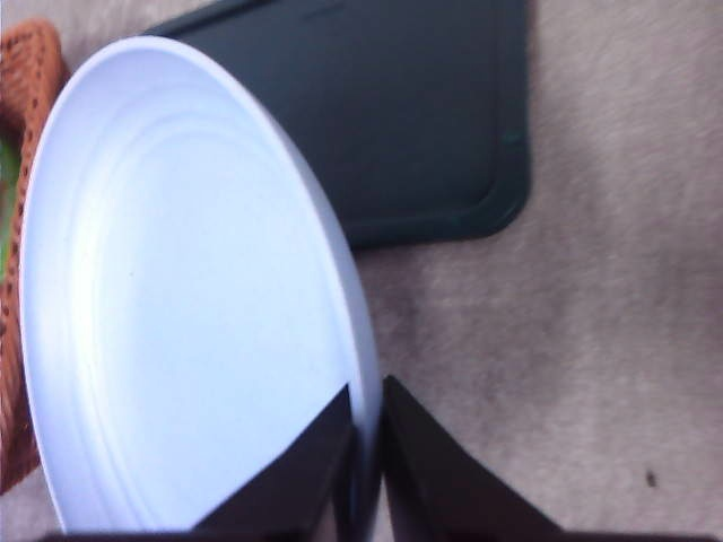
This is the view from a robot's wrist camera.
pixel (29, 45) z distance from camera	0.317 meters
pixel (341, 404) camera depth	0.104 meters
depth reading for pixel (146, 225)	0.192 meters
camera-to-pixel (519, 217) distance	0.210 meters
